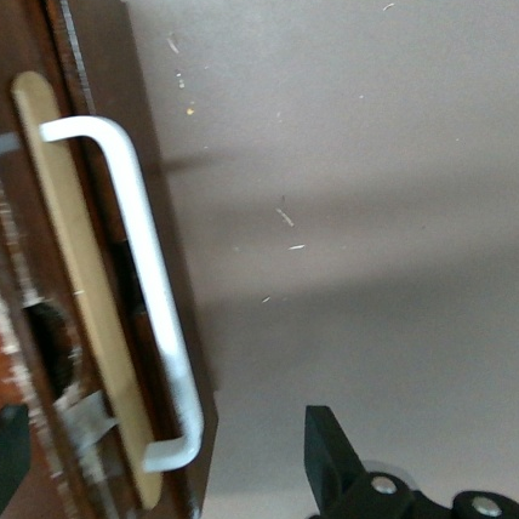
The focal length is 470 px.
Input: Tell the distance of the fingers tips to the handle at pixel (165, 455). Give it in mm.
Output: 64
